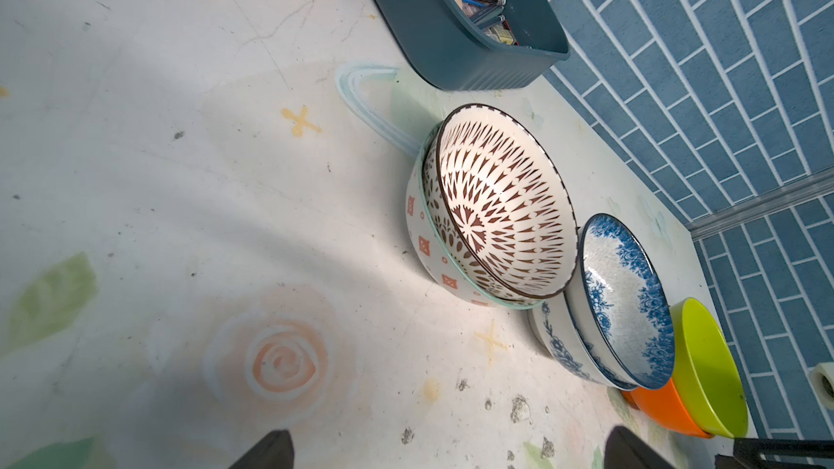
jaw alignment to the grey-green bowl near (424, 235) (mm; positive means left and up)	[12, 17]
gripper translation to the lattice bowl near (500, 206) (mm; positive means left and up and forward)	[-40, 3, 170]
tool tip to the blue bowl near (621, 301) (mm)	241
